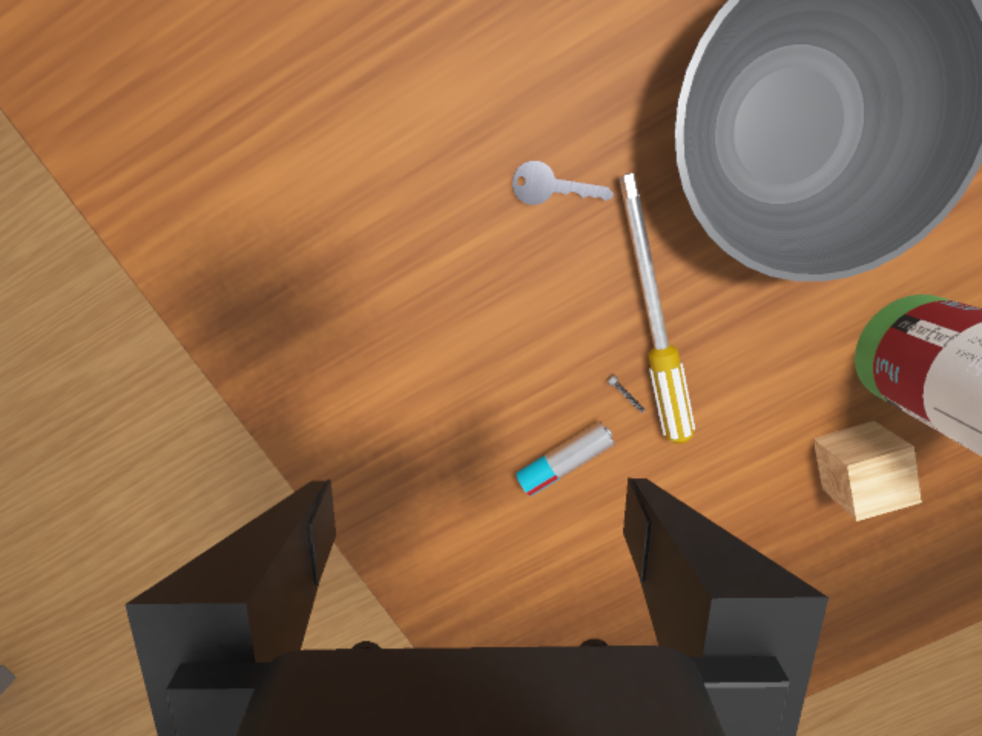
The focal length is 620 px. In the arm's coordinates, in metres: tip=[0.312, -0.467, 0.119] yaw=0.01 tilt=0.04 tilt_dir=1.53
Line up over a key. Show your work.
Key: pixel (548, 184)
Spot straight below the gripper: (478, 337)
Error right in the picture ≈ 0.031 m
Error up in the picture ≈ 0.071 m
Picture right, in the arm's axes = (cos(yaw), sin(yaw)) = (cos(0.01), sin(0.01)) = (1.000, 0.010)
Picture up, in the arm's axes = (-sin(yaw), cos(yaw)) = (-0.010, 1.000)
Move = error right × picture right + error up × picture up = 0.031 × (1.000, 0.010) + 0.071 × (-0.010, 1.000) = (0.030, 0.071) m
Target = tip + move = (0.312, -0.467) + (0.030, 0.071) = (0.342, -0.396) m
Distance to move = √(0.030² + 0.071²) = 0.077 m
Lined up already (within 0.02 m)? 0.077 ≥ 0.02, so no
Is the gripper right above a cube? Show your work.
Cube: pixel (867, 469)
Spot straight below the gripper: (478, 337)
Error right in the picture ≈ 0.181 m
Error up in the picture ≈ -0.056 m
Picture right, in the arm's axes = (cos(yaw), sin(yaw)) = (cos(0.01), sin(0.01)) = (1.000, 0.010)
Picture up, in the arm's axes = (-sin(yaw), cos(yaw)) = (-0.010, 1.000)
Move = error right × picture right + error up × picture up = 0.181 × (1.000, 0.010) + (-0.056) × (-0.010, 1.000) = (0.182, -0.054) m
Target = tip + move = (0.312, -0.467) + (0.182, -0.054) = (0.494, -0.521) m
Distance to move = √(0.182² + (-0.054)²) = 0.190 m
Lined up (within 0.02 m)? 0.190 ≥ 0.02, so no
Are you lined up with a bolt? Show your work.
Bolt: pixel (623, 391)
Spot straight below the gripper: (478, 337)
Error right in the picture ≈ 0.071 m
Error up in the picture ≈ -0.027 m
Picture right, in the arm's axes = (cos(yaw), sin(yaw)) = (cos(0.01), sin(0.01)) = (1.000, 0.010)
Picture up, in the arm's axes = (-sin(yaw), cos(yaw)) = (-0.010, 1.000)
Move = error right × picture right + error up × picture up = 0.071 × (1.000, 0.010) + (-0.027) × (-0.010, 1.000) = (0.071, -0.026) m
Target = tip + move = (0.312, -0.467) + (0.071, -0.026) = (0.383, -0.493) m
Distance to move = √(0.071² + (-0.026)²) = 0.076 m
Lined up (within 0.02 m)? 0.076 ≥ 0.02, so no
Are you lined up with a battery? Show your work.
Battery: pixel (565, 459)
Spot straight below the gripper: (478, 337)
Error right in the picture ≈ 0.042 m
Error up in the picture ≈ -0.058 m
Picture right, in the arm's axes = (cos(yaw), sin(yaw)) = (cos(0.01), sin(0.01)) = (1.000, 0.010)
Picture up, in the arm's axes = (-sin(yaw), cos(yaw)) = (-0.010, 1.000)
Move = error right × picture right + error up × picture up = 0.042 × (1.000, 0.010) + (-0.058) × (-0.010, 1.000) = (0.043, -0.058) m
Target = tip + move = (0.312, -0.467) + (0.043, -0.058) = (0.355, -0.525) m
Distance to move = √(0.043² + (-0.058)²) = 0.072 m
Lined up (within 0.02 m)? 0.072 ≥ 0.02, so no
